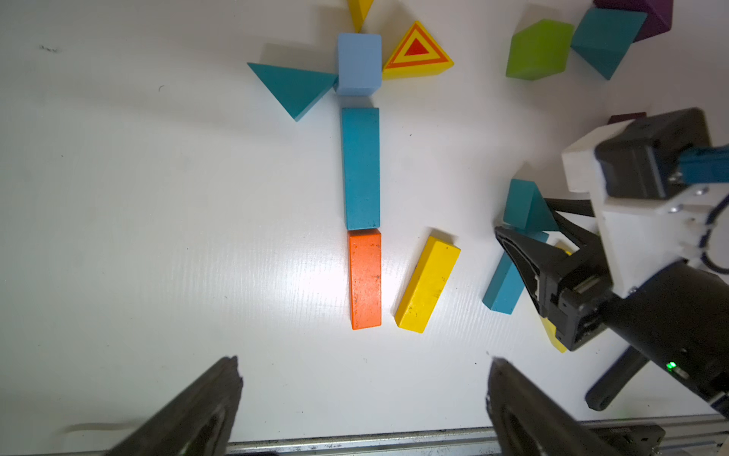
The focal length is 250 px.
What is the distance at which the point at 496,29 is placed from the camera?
0.209 meters

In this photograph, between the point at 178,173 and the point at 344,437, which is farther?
the point at 344,437

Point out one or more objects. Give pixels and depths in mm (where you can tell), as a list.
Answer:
- yellow wedge [360, 10]
- teal bar [361, 167]: 204 mm
- striped yellow triangle [416, 53]: 177 mm
- teal wedge [293, 86]: 167 mm
- orange bar [365, 278]: 231 mm
- pale blue cube [359, 63]: 170 mm

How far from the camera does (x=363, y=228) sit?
21.7 cm

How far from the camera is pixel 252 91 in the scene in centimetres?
18.8

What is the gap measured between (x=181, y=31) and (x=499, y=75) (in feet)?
0.804

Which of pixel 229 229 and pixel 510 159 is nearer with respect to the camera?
pixel 229 229

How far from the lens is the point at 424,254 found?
0.246m

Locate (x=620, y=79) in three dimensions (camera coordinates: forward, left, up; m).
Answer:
(0.243, -0.245, 0.133)

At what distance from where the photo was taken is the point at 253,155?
0.200 metres

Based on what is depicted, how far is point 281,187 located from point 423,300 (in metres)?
0.164

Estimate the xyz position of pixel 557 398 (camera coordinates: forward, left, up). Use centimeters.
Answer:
(35.5, -27.0, -22.4)

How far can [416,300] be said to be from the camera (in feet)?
0.818

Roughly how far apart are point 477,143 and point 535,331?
0.233m

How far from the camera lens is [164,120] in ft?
0.598

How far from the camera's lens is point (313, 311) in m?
0.246

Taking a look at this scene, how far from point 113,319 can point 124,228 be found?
0.251ft

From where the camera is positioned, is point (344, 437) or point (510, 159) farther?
point (344, 437)
